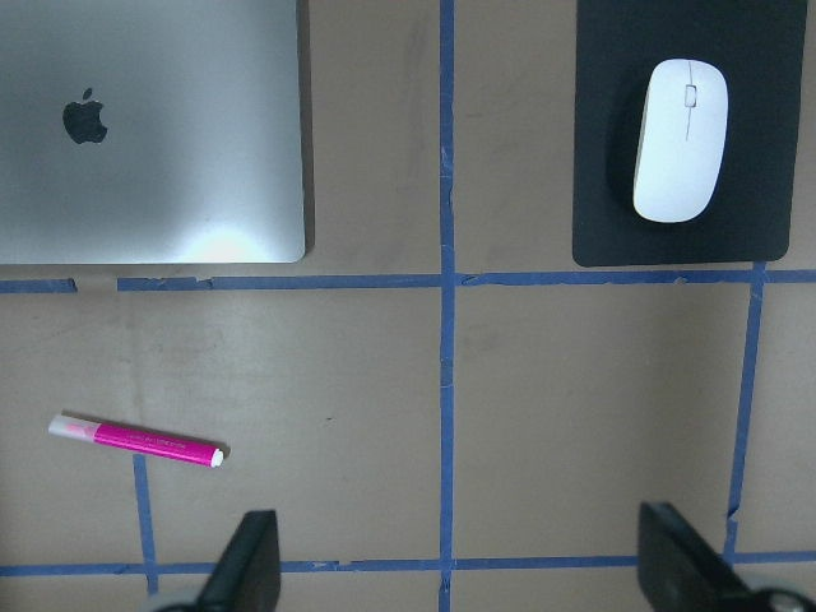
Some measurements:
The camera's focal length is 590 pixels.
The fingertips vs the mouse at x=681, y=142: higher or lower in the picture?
In the picture, the fingertips appear lower than the mouse at x=681, y=142.

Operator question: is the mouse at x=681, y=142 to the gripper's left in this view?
nope

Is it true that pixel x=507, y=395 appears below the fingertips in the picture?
Nope.

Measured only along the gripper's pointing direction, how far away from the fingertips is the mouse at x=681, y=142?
26.9 cm more.

